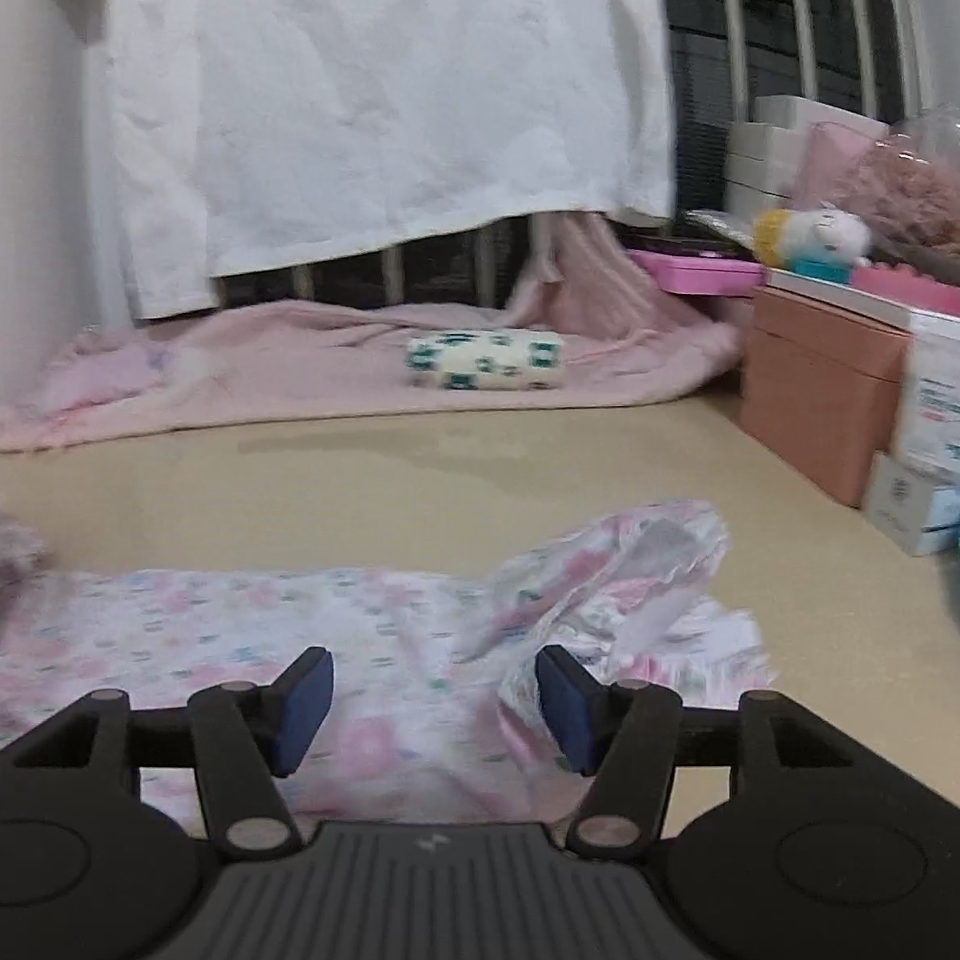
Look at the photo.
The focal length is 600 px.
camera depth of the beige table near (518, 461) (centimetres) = 43
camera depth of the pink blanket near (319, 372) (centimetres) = 63
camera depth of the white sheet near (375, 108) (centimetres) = 63
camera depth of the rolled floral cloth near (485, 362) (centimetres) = 54
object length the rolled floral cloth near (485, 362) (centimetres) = 14
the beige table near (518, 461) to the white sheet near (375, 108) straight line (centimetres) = 54
